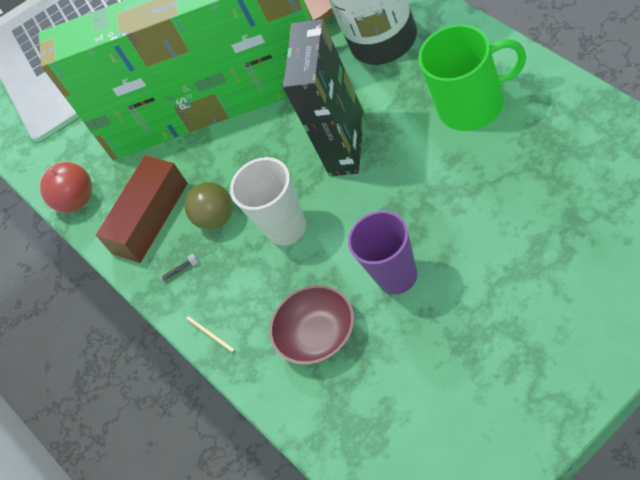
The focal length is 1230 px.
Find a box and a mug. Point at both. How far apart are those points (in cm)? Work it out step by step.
Box: pixel (324, 97), depth ~ 132.5 cm
Mug: pixel (472, 90), depth ~ 136.2 cm
Gap in the image plane ~ 16.4 cm
Depth gap = 136.2 - 132.5 = 3.7 cm
Distance = sqrt(gap in the image plane**2 + depth gap**2) = sqrt(16.4**2 + 3.7**2) = 16.8 cm
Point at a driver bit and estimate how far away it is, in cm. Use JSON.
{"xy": [210, 334], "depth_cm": 137.3}
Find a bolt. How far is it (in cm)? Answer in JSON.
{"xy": [181, 267], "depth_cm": 143.0}
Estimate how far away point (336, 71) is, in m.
1.379
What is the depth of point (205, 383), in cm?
218.7
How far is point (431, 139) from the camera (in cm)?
142.9
